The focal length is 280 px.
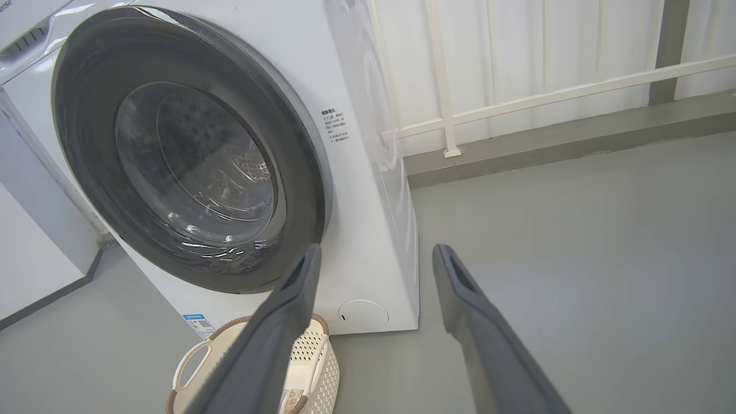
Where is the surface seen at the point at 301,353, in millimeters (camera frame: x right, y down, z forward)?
(-140, 322, 604)

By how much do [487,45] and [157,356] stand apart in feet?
4.792

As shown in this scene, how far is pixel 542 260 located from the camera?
68.2 cm

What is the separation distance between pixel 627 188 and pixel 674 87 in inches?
24.40

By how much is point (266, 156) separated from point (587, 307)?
65.2 centimetres

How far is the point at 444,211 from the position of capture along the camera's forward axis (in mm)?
1000

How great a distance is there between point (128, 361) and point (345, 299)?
0.721m

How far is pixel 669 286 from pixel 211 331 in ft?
3.304

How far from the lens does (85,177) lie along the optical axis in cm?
47.5

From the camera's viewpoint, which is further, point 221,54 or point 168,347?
point 168,347

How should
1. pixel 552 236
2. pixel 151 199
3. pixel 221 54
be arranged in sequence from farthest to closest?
1. pixel 552 236
2. pixel 151 199
3. pixel 221 54

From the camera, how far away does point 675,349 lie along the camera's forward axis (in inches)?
16.67

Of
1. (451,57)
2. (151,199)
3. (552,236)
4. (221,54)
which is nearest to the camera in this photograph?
(221,54)

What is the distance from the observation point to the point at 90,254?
1.405m

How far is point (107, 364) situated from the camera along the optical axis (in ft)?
2.576

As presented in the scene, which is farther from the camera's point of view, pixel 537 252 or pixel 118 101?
pixel 537 252

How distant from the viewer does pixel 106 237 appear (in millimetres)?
1535

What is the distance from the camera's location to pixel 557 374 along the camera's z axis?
17.78 inches

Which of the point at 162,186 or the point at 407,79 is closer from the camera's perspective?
the point at 162,186

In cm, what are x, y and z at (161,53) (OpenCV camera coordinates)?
(-26.1, -19.1, 34.9)

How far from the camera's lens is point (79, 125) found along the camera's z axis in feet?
1.436

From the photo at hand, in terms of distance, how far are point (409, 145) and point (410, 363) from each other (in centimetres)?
90.5

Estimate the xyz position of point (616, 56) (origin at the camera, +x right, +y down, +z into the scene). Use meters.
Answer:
(0.913, -0.541, 0.989)
